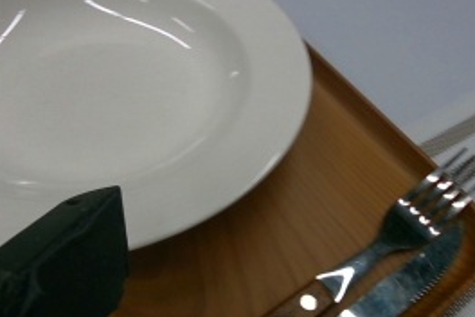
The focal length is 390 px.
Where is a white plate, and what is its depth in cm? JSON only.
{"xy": [101, 72], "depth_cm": 22.0}
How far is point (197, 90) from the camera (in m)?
0.219
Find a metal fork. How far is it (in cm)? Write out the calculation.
Position in the image: (423, 211)
Edge pixels: (390, 207), (421, 245)
Size in pixels = sqrt((421 - 390)**2 + (245 - 207)**2) = 49 px
Real size ~ 2.3 cm
Depth = focal length * real size / size in pixels = 390 * 2.3 / 49 = 18.3 cm
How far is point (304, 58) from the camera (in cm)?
19.9
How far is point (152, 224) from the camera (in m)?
0.136
